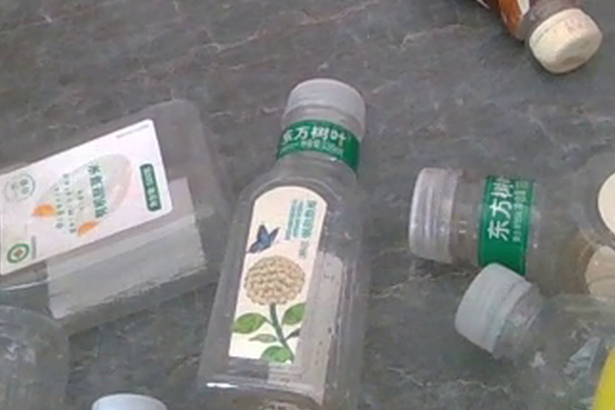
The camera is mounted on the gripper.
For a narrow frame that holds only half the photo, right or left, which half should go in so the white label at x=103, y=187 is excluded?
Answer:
right
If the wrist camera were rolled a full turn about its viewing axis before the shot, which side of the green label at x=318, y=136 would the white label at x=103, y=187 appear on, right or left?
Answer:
left
